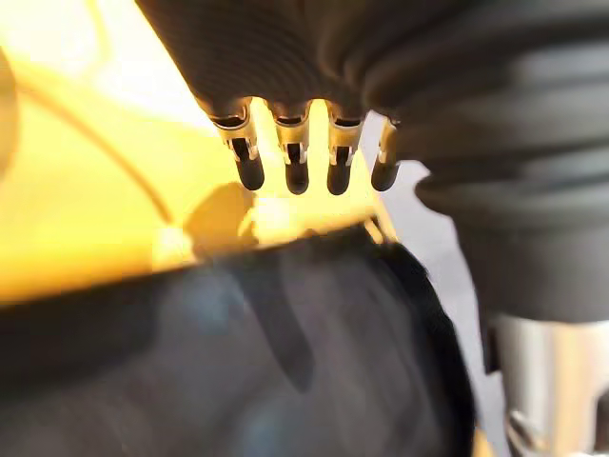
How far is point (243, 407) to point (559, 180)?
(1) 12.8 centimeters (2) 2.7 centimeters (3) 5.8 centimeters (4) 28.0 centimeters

(1) 12.8 centimeters

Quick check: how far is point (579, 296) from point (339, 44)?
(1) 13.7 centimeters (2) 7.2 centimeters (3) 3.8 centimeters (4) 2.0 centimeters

(2) 7.2 centimeters

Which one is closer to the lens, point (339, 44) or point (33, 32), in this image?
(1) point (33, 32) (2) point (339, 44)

(2) point (339, 44)

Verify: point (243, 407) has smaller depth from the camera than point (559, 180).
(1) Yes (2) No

(2) No

